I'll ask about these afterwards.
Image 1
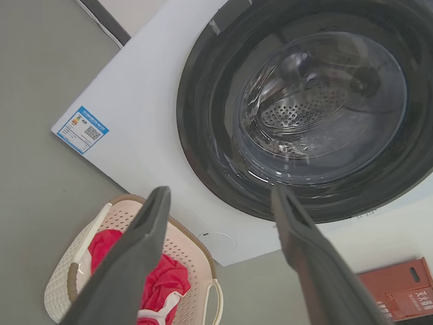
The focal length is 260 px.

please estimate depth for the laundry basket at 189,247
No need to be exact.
57 cm
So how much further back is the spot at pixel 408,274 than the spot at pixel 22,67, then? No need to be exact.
119 cm
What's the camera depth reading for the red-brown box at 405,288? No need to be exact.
180 cm
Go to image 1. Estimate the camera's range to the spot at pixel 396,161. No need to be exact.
50 cm
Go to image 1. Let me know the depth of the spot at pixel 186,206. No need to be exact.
67 cm
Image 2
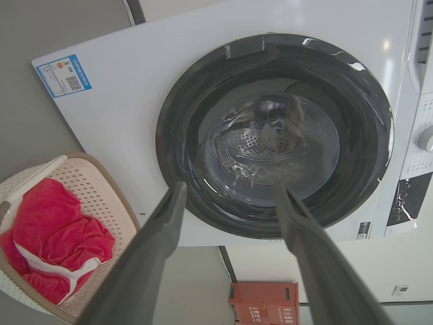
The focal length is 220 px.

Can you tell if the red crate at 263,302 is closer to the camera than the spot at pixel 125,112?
no
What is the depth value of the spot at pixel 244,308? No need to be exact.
204 cm
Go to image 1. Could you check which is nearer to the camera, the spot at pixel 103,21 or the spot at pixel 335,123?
the spot at pixel 335,123
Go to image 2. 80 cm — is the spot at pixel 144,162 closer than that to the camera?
yes
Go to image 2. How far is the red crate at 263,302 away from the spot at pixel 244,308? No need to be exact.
20 cm
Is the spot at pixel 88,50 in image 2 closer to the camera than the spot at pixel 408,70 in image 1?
no
